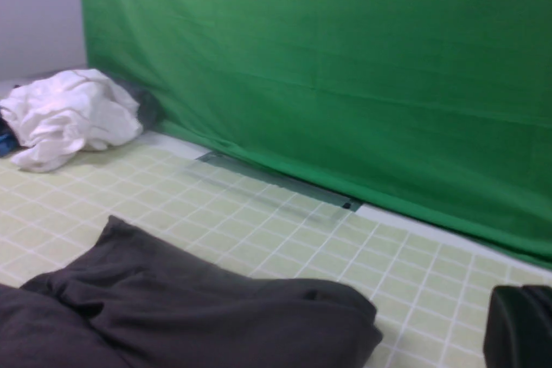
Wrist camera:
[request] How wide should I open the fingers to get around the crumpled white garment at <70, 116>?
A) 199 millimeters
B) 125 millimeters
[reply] A
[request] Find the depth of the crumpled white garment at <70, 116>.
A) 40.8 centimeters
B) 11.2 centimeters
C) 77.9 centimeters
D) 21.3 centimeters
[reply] C
